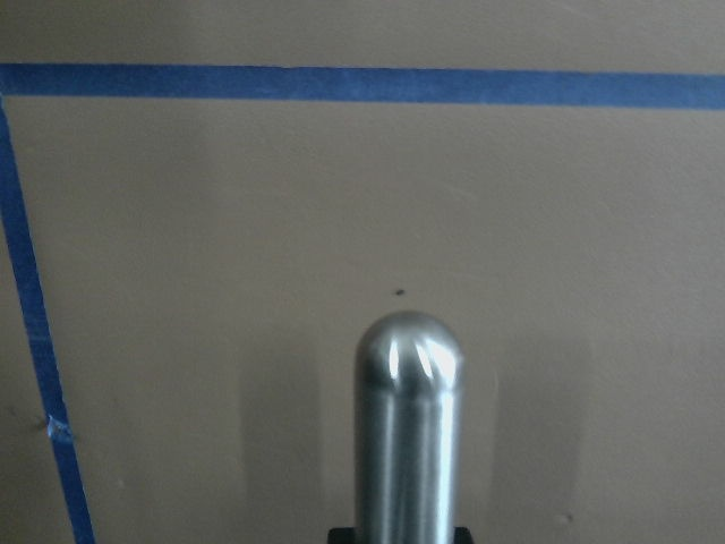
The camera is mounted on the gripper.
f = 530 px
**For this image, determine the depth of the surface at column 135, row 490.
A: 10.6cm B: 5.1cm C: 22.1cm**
C: 22.1cm

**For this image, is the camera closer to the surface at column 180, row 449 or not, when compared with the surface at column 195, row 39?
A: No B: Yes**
A: No

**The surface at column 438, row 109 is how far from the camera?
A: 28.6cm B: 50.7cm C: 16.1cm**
C: 16.1cm

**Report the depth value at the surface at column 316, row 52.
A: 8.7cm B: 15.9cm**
B: 15.9cm

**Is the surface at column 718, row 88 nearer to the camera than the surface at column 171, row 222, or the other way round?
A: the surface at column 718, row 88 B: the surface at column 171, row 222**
A: the surface at column 718, row 88

